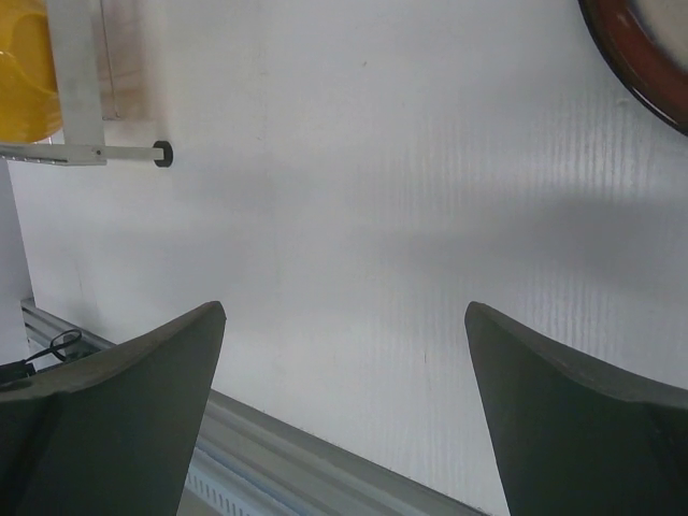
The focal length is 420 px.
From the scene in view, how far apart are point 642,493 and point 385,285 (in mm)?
195

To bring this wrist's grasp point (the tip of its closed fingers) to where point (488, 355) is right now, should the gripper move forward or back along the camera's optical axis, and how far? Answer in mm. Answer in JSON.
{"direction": "back", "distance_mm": 23}

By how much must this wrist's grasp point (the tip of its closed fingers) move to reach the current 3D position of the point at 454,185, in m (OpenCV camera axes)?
(0.058, -0.058, 0.069)

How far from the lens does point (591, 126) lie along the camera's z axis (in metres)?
0.177

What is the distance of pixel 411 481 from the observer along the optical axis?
10.77 inches

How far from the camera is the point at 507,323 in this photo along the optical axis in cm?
11.8

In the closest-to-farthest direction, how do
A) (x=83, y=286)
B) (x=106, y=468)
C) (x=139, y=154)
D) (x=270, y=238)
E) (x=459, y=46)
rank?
(x=106, y=468) → (x=459, y=46) → (x=270, y=238) → (x=139, y=154) → (x=83, y=286)

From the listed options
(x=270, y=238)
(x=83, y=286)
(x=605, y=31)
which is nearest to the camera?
(x=605, y=31)

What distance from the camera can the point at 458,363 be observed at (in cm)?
23.7

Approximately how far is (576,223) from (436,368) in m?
0.111

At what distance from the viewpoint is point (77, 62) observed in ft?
1.036

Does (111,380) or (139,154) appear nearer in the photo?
(111,380)

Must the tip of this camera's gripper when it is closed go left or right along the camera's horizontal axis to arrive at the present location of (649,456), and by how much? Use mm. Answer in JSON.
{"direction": "right", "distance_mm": 45}

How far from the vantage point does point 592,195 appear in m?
0.181

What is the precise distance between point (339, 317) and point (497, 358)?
172 millimetres

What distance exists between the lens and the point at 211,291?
37.3cm

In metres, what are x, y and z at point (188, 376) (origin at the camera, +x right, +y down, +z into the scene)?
(-0.044, 0.032, 0.117)

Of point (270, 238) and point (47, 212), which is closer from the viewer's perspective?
point (270, 238)

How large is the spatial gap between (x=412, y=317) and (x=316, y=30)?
0.183m

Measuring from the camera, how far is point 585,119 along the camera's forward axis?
17.8 centimetres

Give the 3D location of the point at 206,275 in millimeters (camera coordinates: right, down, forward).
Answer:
(-123, 11, 373)

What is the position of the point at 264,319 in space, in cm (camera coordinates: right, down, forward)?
(-6.4, 4.5, 33.4)

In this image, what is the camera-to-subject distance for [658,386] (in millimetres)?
73

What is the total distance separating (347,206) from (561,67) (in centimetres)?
13.4

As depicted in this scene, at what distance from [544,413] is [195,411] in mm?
93

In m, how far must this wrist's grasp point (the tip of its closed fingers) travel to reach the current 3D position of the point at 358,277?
0.120
